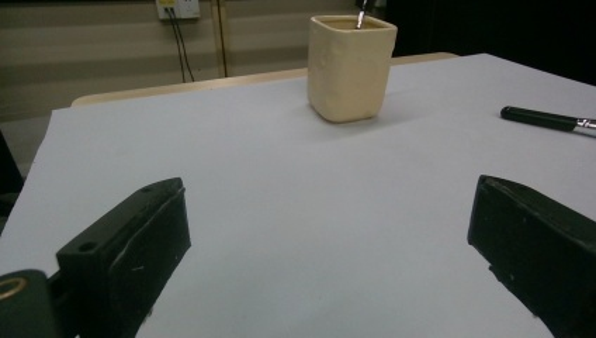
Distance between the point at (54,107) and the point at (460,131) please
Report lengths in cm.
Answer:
154.9
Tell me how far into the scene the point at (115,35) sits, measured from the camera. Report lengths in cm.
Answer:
125.0
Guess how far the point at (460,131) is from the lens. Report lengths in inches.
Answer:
14.6
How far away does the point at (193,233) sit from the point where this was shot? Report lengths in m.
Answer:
0.230
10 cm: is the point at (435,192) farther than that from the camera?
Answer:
Yes.
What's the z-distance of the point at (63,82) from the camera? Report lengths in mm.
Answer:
1251
